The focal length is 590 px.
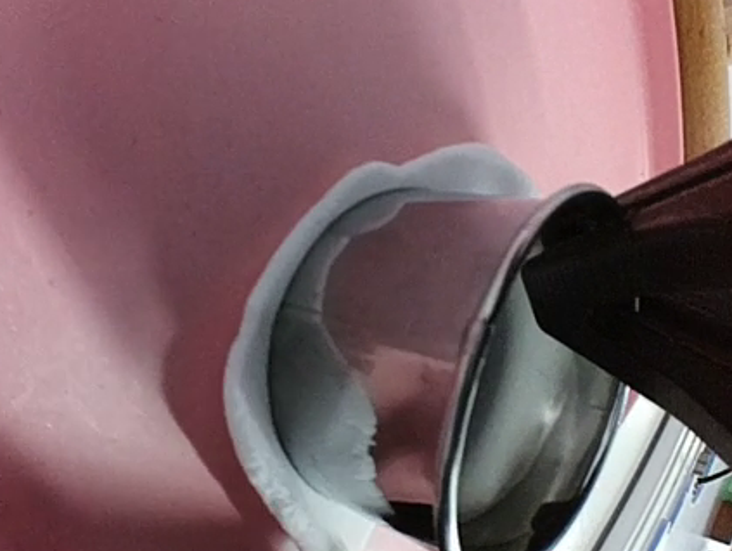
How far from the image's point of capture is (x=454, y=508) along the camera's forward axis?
0.209 feet

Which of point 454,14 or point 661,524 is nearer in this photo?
point 454,14

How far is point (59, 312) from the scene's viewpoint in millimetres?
61

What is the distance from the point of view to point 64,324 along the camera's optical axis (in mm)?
62

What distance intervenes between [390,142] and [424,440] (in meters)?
0.05

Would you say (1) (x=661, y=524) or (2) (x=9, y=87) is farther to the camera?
(1) (x=661, y=524)

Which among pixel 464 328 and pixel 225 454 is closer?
pixel 464 328

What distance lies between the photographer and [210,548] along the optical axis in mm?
82

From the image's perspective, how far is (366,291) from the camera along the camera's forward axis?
72 mm

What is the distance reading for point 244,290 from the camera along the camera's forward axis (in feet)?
0.26

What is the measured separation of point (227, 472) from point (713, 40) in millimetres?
196

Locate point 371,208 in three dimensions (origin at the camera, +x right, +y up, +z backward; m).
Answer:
(0.001, 0.010, -0.086)

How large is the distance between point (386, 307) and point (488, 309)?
1.3cm

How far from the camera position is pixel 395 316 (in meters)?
0.07

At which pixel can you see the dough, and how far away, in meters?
(262,406), 0.079 meters

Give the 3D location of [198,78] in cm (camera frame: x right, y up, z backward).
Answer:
(-2.1, 2.5, -6.9)

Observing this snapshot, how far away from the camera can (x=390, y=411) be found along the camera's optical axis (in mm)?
66

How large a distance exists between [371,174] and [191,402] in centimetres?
4.3
